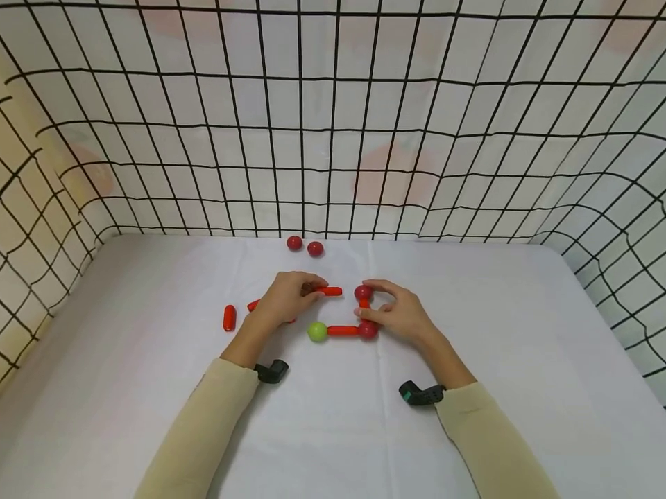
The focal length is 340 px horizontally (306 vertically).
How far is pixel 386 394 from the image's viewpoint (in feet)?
1.68

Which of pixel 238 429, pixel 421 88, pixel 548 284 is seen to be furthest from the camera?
pixel 548 284

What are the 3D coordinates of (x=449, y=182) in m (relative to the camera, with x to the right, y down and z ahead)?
(0.214, -0.138, 0.633)

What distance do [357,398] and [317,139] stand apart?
0.47 metres

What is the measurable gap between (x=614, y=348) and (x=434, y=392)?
1.197 ft

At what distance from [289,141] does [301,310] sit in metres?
0.32

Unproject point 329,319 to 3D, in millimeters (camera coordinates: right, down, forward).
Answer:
(-6, 142, 610)

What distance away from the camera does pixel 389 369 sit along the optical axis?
54.6 centimetres

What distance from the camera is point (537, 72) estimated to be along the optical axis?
0.49 m

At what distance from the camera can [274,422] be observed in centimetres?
46.6

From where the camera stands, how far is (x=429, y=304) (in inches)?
25.69

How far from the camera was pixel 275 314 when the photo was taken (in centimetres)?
50.9

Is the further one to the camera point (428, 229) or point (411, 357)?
point (428, 229)

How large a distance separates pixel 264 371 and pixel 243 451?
11.3cm

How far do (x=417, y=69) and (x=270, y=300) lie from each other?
437 millimetres

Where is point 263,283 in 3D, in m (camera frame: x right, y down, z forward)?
(-0.137, 0.075, 0.651)

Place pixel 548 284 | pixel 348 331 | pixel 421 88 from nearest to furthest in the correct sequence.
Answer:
1. pixel 421 88
2. pixel 348 331
3. pixel 548 284

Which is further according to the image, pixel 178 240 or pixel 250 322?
pixel 178 240

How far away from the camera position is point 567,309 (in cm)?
66.2

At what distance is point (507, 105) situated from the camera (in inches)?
20.75

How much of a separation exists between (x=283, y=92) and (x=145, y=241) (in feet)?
1.53

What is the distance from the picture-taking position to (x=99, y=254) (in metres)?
0.68

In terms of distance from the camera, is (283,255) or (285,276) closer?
(285,276)
